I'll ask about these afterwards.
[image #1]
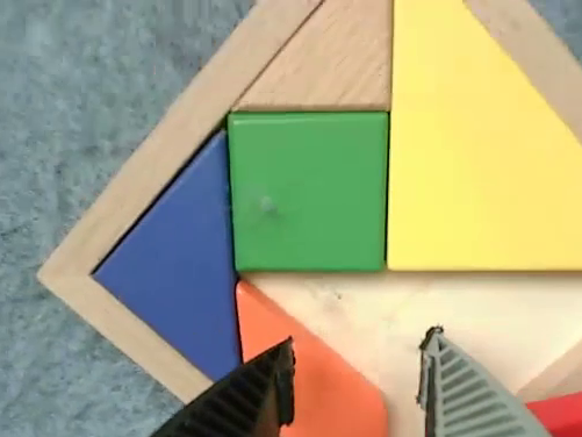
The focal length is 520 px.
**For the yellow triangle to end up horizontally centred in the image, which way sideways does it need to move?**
Left

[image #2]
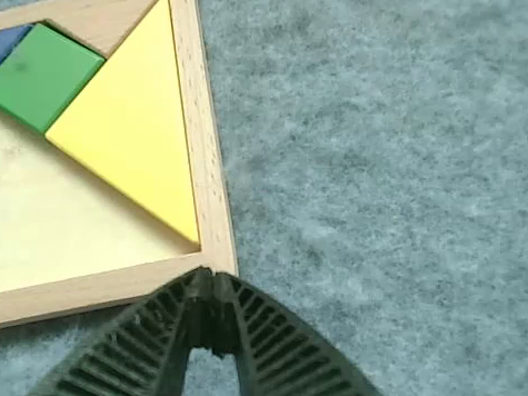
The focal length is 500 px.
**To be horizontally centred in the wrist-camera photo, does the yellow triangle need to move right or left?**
Right

